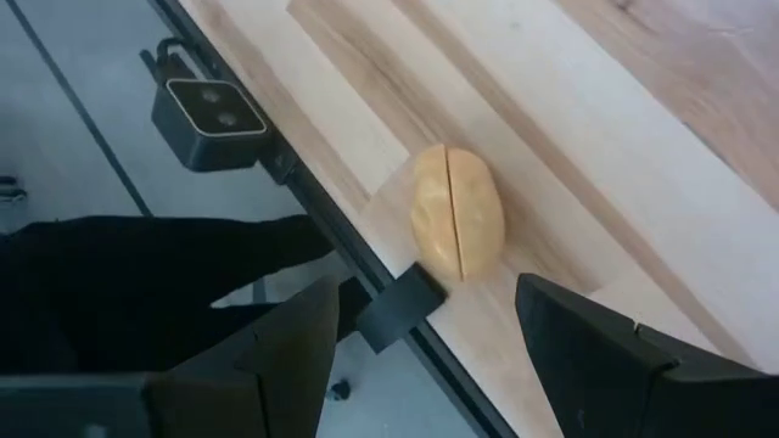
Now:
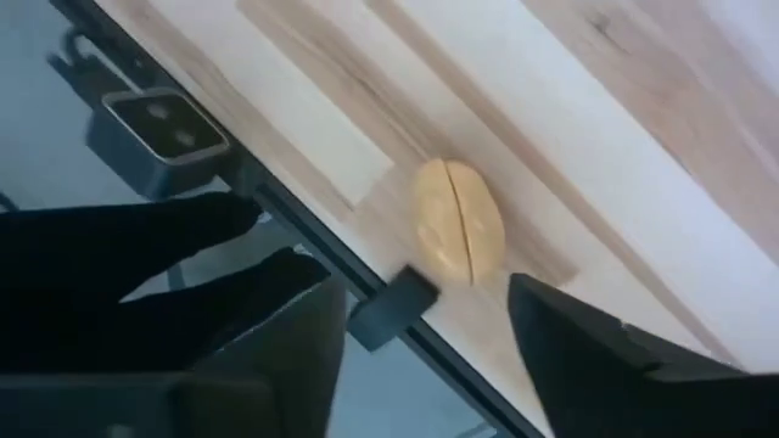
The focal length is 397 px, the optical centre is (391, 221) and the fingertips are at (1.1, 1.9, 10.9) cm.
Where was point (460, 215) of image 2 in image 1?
[451, 199]
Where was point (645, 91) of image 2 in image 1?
[676, 75]
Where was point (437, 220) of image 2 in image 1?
[428, 202]
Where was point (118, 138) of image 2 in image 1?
[172, 113]
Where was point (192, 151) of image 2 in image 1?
[232, 131]
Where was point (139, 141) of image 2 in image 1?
[185, 116]
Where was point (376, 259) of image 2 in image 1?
[387, 252]
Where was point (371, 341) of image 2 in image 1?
[377, 341]
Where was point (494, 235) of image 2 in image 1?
[492, 225]
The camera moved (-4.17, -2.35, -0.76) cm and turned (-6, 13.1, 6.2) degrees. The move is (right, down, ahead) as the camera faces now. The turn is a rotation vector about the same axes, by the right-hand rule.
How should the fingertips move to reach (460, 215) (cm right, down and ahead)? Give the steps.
In image 1: (451, 199)
Lens distortion: small
Corrected for the turn = (451, 199) rotated by (6, -13.1, -6.2) degrees = (355, 156)
Disparity in x = 355 - 460 = -105 px
Pixels from centre = 355 - 391 = -36 px
Depth = (focal length * move right - pixels from centre * move ahead) / disparity = (397 * (-4.17) - (-36) * (-0.76)) / (-105) = (-1655.49 - 27.36) / (-105) = -1682.85 / (-105) = 16.0 cm
Right of the camera = (x - centre x) * depth / focal length = (460 - 391) * 16.0 / 397 = 2.8 cm
Down from the camera = (y - centre y) * depth / focal length = (215 - 221) * 16.0 / 397 = -0.2 cm
From the fingertips = (right, down, depth) - fingertips = (2.8, -0.2, 16.0) - (1.1, 1.9, 10.9) = (1.7, -2.1, 5.1) cm
Between the fingers? no
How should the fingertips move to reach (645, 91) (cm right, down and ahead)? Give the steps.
In image 1: (676, 75)
Lens distortion: small
Corrected for the turn = (676, 75) rotated by (6, -13.1, -6.2) degrees = (548, 23)
Disparity in x = 548 - 645 = -97 px
Pixels from centre = 548 - 391 = 157 px
Depth = (focal length * move right - pixels from centre * move ahead) / disparity = (397 * (-4.17) - 157 * (-0.76)) / (-97) = (-1655.49 - (-119.32)) / (-97) = -1536.17 / (-97) = 15.8 cm
Right of the camera: about 10.2 cm
Down from the camera: about -5.3 cm
From the fingertips = (right, down, depth) - fingertips = (10.2, -5.3, 15.8) - (1.1, 1.9, 10.9) = (9.1, -7.2, 4.9) cm
Between the fingers? no
